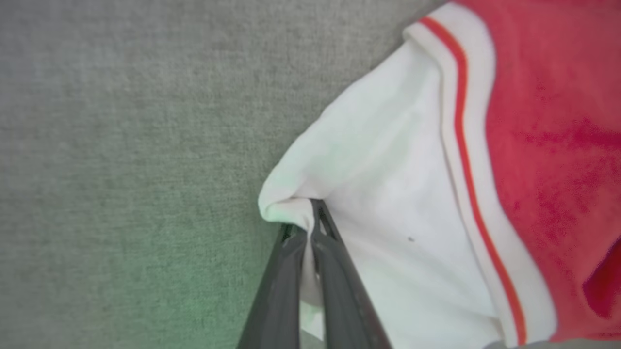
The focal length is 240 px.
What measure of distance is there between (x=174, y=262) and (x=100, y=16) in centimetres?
9.4

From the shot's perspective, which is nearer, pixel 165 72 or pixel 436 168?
pixel 165 72

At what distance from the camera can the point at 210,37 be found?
82mm

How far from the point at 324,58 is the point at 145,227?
92 mm

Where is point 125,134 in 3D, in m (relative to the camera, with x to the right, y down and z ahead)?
(-0.066, -0.012, 0.085)

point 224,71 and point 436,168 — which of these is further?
point 436,168

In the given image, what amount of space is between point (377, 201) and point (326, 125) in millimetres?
39

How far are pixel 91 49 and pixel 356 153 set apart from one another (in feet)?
0.34

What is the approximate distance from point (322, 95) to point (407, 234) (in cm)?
6.9

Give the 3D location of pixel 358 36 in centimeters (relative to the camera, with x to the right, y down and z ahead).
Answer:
(1.8, -4.8, 8.6)

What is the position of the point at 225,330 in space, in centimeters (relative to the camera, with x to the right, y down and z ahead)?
(-3.5, 6.9, 9.8)

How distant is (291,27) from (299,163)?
0.160ft

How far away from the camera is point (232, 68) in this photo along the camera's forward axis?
0.276ft

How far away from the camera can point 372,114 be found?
0.311 ft

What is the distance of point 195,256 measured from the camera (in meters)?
0.09

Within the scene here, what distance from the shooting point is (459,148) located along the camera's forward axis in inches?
3.92

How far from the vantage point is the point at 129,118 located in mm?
84

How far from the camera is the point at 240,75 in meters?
0.09

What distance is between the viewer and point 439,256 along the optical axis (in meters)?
0.11

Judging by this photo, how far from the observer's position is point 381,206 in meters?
0.10
